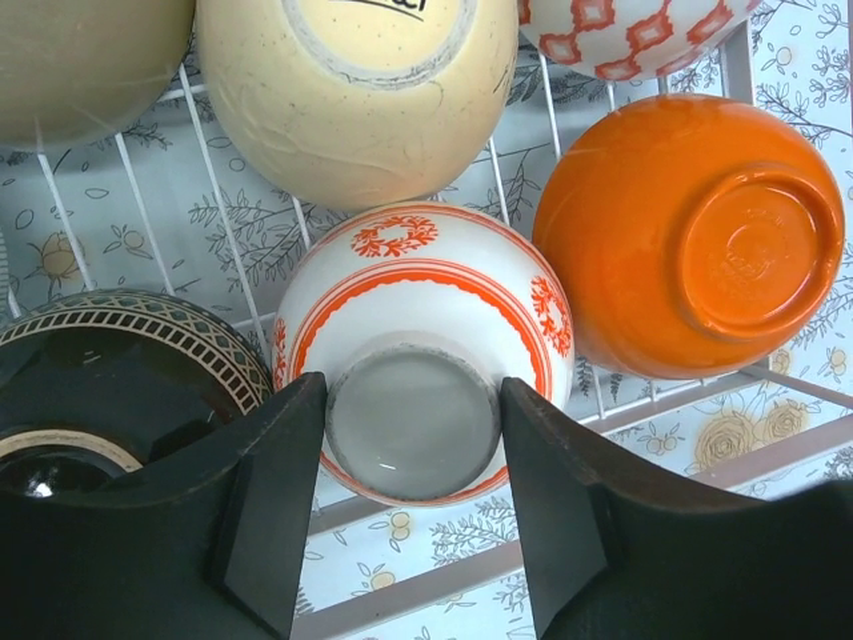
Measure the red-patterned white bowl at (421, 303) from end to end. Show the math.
Actual size ≈ 9.6 cm
Edges: (350, 221), (504, 481)
Size in the image = √((504 - 350)² + (481 - 221)²) = 302 px
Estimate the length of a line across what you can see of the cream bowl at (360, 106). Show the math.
Actual size ≈ 8.8 cm
Edges: (213, 105), (504, 105)
Size in the image = 504 - 213 = 291 px
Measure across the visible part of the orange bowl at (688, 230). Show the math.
Actual size ≈ 10.1 cm
Edges: (639, 102), (747, 363)
Size in the image = √((747 - 639)² + (363 - 102)²) = 282 px
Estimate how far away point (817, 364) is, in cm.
31.1
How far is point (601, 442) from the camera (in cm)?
9.5
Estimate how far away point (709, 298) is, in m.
0.168
